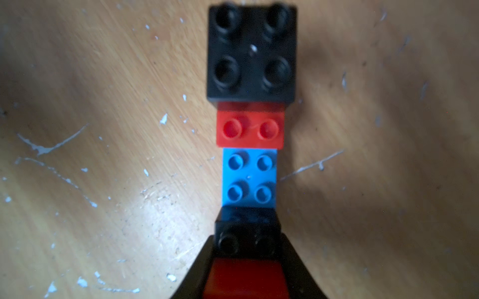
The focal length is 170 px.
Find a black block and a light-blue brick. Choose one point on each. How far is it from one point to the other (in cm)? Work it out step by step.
Black block: at (258, 228), depth ≈ 7.5 cm
Light-blue brick: at (248, 164), depth ≈ 8.8 cm
Difference across the image ≈ 2.6 cm
Depth difference = 8.8 - 7.5 = 1.3 cm
Straight-line distance = √(difference across the image² + depth difference²) = √(2.6² + 1.3²) = 2.9 cm
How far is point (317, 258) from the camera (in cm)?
11.5
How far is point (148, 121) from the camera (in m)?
0.12
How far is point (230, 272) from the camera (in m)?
0.07
